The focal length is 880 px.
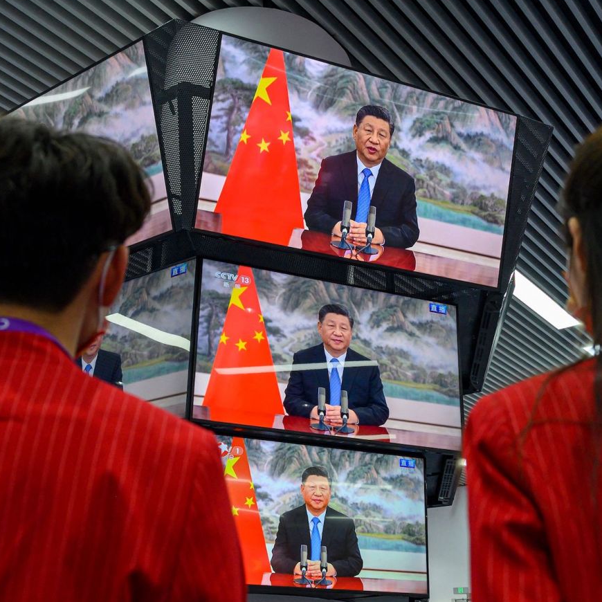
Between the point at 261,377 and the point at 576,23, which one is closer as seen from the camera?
the point at 261,377

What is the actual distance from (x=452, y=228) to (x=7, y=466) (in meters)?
4.29

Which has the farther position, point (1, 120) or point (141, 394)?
point (141, 394)

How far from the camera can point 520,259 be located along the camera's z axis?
9.77m

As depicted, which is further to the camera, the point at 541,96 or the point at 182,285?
the point at 541,96

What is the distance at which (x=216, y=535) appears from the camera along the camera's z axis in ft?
3.59

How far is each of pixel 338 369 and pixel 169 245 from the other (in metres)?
1.12

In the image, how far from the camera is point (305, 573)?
4.38 meters

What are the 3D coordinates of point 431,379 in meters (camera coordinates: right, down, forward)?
(0.74, 0.45, 4.99)

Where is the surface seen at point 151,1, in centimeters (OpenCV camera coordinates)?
(-107, -213, 632)

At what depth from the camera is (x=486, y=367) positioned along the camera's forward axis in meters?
5.38

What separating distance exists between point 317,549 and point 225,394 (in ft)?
3.01

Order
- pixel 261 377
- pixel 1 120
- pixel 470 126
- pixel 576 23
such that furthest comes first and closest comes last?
pixel 576 23, pixel 470 126, pixel 261 377, pixel 1 120

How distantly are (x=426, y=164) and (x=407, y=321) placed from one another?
36.5 inches

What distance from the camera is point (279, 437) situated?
4.53m

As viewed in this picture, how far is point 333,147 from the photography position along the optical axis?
4.91m

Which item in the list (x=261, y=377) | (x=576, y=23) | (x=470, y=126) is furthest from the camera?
(x=576, y=23)

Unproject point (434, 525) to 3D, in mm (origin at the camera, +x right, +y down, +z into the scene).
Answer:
(2824, 4761, 18628)

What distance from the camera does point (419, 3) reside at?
6236 millimetres

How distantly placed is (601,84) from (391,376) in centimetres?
365

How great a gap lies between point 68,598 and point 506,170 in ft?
15.5

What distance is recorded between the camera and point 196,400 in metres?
4.29

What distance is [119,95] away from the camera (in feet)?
15.6
